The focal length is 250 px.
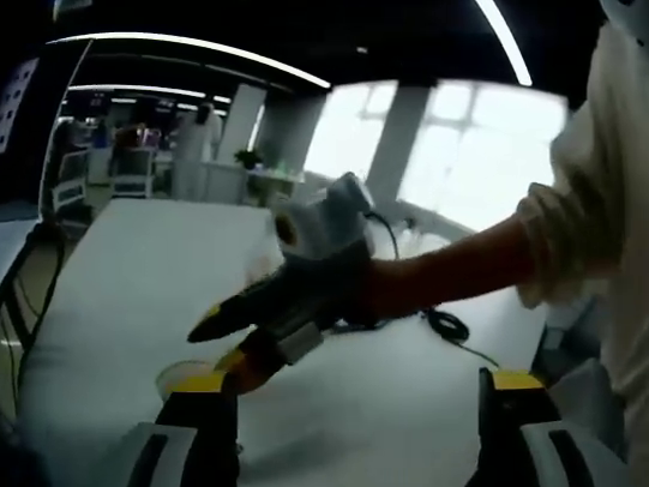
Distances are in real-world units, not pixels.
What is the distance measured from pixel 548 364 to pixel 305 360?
61.63 inches

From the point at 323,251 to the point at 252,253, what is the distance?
0.48 metres

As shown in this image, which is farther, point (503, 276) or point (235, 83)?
point (235, 83)

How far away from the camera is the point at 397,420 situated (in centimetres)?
24.8

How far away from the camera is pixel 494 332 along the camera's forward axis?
1.775 ft

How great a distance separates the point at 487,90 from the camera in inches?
82.97

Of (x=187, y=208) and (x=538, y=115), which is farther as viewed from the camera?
(x=538, y=115)

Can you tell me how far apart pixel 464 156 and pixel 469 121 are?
1.490 ft

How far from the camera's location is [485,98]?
214.3 cm

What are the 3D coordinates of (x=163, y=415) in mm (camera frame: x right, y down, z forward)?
(-56, 55, 58)

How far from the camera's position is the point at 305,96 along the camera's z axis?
4.87 metres

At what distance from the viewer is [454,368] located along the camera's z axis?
14.55 inches

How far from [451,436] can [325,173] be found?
13.816ft

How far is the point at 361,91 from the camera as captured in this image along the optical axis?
3.67 meters

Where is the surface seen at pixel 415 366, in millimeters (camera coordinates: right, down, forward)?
(147, 200, 362)

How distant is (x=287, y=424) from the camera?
0.719 ft
